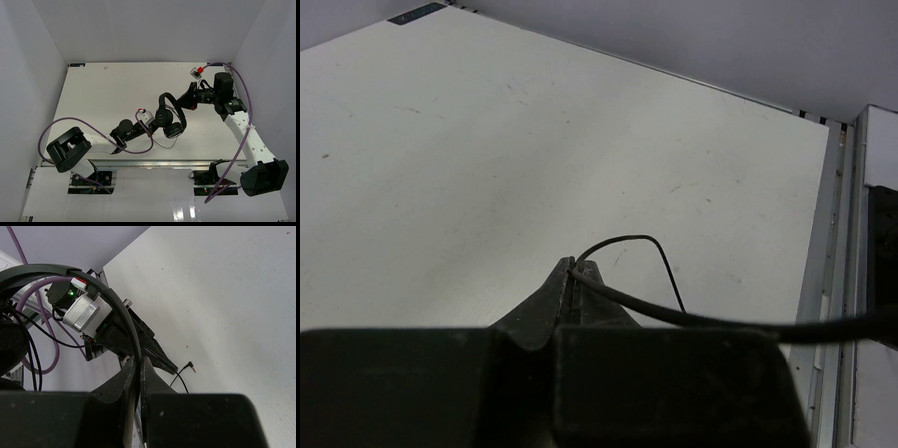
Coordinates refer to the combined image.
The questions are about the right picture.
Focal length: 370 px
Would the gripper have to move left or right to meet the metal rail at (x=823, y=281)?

right

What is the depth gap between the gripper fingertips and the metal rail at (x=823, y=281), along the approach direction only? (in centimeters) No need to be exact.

about 10cm

